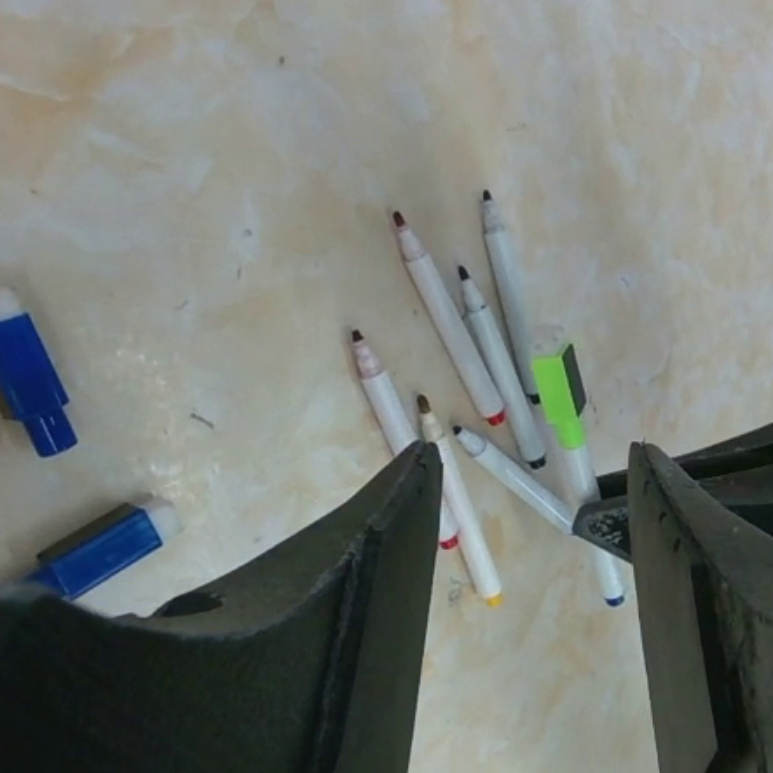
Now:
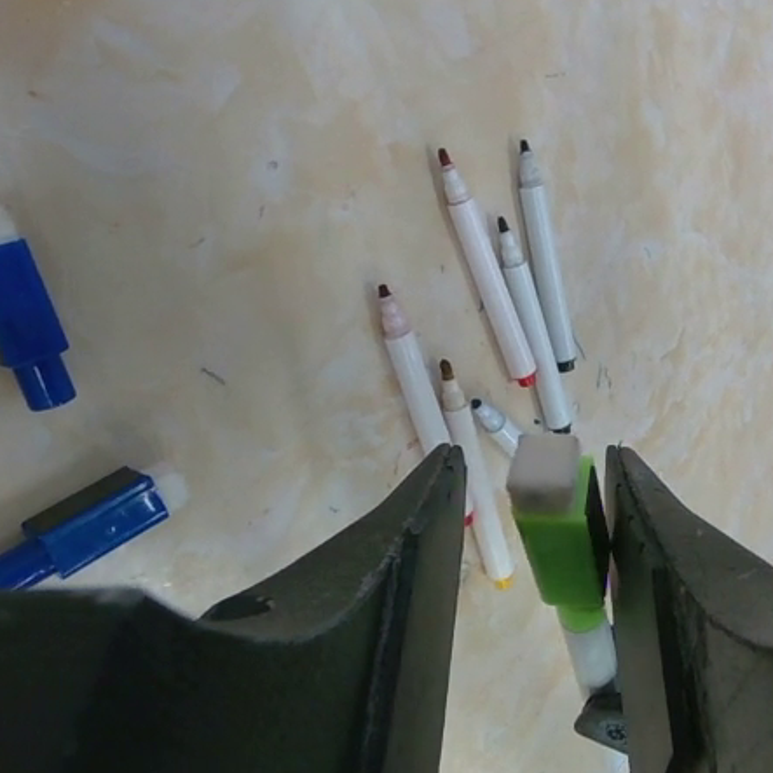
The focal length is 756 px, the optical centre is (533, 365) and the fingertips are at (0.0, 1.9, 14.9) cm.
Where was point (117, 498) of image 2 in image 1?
[115, 529]
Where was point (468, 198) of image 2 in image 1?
[423, 254]
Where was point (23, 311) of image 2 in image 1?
[29, 372]
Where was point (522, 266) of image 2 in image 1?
[482, 311]
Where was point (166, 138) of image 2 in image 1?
[150, 218]
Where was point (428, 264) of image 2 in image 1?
[400, 308]
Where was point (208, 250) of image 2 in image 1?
[192, 311]
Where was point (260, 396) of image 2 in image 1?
[247, 437]
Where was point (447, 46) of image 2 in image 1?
[406, 113]
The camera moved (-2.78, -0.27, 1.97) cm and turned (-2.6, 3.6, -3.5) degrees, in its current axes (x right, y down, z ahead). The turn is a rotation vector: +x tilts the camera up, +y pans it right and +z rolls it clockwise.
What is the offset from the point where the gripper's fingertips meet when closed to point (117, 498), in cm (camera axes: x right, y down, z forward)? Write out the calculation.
In image 1: (115, 529)
Lens distortion: small
Corrected for the turn = (115, 529) rotated by (2.6, -3.6, 3.5) degrees = (46, 471)
Shift in x = 46 - 117 = -71 px
Pixels from centre = 46 - 533 = -487 px
Depth = (focal length · move right - pixels from centre · move ahead) / shift = (756 · (-2.78) - (-487) · 1.97) / (-71) = (-2101.68 - (-959.39)) / (-71) = -1142.29 / (-71) = 16.1 cm
Right of the camera = (x - centre x) · depth / focal length = (117 - 533) · 16.1 / 756 = -8.9 cm
Down from the camera = (y - centre y) · depth / focal length = (498 - 365) · 16.1 / 756 = 2.8 cm
From the fingertips = (right, down, depth) - fingertips = (-8.9, 2.8, 16.1) - (0.0, 1.9, 14.9) = (-8.9, 0.9, 1.2) cm
Is that point where the fingertips would close? no
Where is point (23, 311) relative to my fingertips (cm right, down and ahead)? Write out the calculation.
In image 1: (29, 372)
Lens distortion: small
Corrected for the turn = (29, 372) rotated by (2.6, -3.6, 3.5) degrees = (-42, 303)
Shift in x = -42 - 23 = -65 px
Pixels from centre = -42 - 533 = -575 px
Depth = (focal length · move right - pixels from centre · move ahead) / shift = (756 · (-2.78) - (-575) · 1.97) / (-65) = (-2101.68 - (-1132.75)) / (-65) = -968.93 / (-65) = 14.9 cm
Right of the camera ≈ -10.2 cm
Down from the camera ≈ -1.1 cm
From the fingertips = (right, down, depth) - fingertips = (-10.2, -1.1, 14.9) - (0.0, 1.9, 14.9) = (-10.2, -3.0, 0.0) cm
Is that point where the fingertips would close? no
